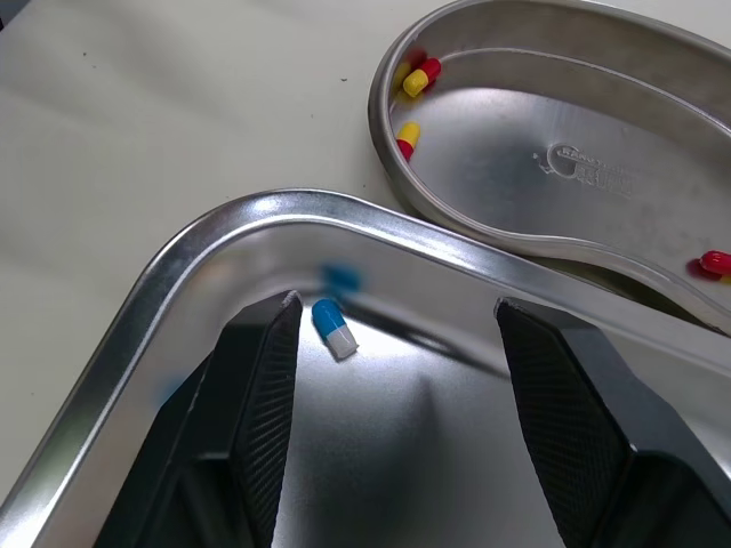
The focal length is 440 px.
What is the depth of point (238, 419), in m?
0.06
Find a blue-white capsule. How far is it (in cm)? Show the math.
Pixel: (331, 325)
Edge pixels: (318, 302), (347, 355)
Apparent size = sqrt((347 - 318)^2 + (355 - 302)^2) = 60 px
Physical size: about 1.9 cm
Distance = focal length * physical size / apparent size = 440 * 1.9 / 60 = 13.9 cm
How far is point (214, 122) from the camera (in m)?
0.17
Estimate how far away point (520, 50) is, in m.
0.18
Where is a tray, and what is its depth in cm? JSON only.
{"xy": [575, 119], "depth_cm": 18.8}
